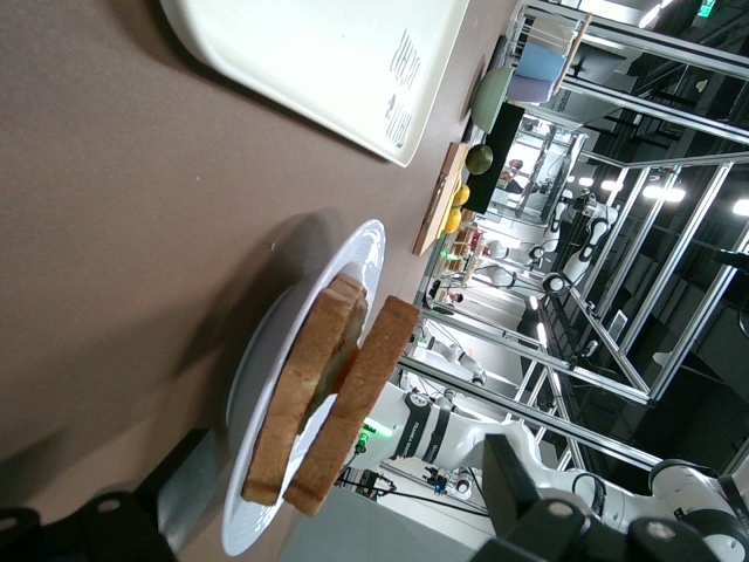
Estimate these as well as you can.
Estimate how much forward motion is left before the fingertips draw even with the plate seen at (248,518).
9.2 centimeters from the fingertips.

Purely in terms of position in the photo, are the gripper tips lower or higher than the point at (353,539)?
The gripper tips are higher in the photo.

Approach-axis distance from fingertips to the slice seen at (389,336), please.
Still 6.3 centimeters.

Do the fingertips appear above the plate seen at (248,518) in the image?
Yes.

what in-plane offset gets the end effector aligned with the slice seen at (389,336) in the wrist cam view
It needs 1.6 centimeters right and 3.2 centimeters up.

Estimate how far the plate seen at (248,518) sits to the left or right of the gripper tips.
6.6 centimeters left to line up with the plate seen at (248,518).

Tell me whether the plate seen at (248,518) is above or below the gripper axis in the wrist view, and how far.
About 8.2 centimeters down.

